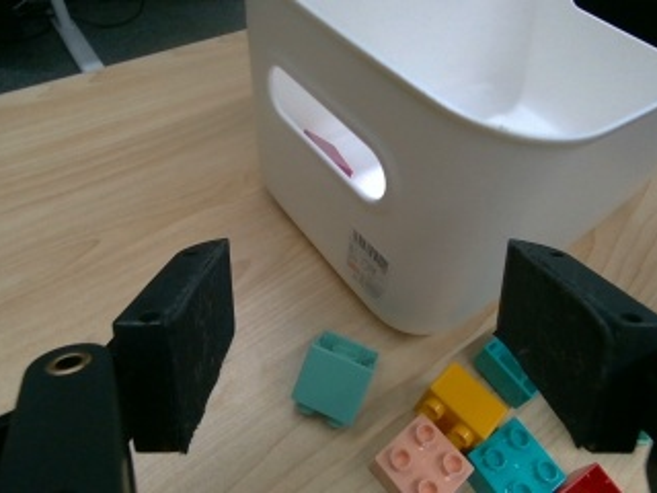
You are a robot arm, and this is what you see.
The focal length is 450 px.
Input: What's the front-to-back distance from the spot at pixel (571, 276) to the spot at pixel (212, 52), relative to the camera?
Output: 318 millimetres
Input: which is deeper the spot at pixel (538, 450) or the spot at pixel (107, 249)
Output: The spot at pixel (107, 249)
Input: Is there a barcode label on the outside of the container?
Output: Yes, a barcode label is affixed to the outside of the container.
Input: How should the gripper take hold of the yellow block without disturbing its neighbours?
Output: It should approach slowly from above and close on two opposite sides that are clear of the adjacent blocks.
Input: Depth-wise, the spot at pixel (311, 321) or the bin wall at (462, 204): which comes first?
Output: The bin wall at (462, 204)
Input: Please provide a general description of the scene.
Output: A white plastic bin with an oval handle opening stands on a light wooden surface. Several toy building blocks in teal, yellow, pink and red lie in front of it, and the dark fingers of a gripper extend into view from both sides.
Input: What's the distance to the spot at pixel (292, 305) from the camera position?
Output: 254 millimetres
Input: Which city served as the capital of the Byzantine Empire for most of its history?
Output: Constantinople served as the capital of the Byzantine Empire for most of its history.
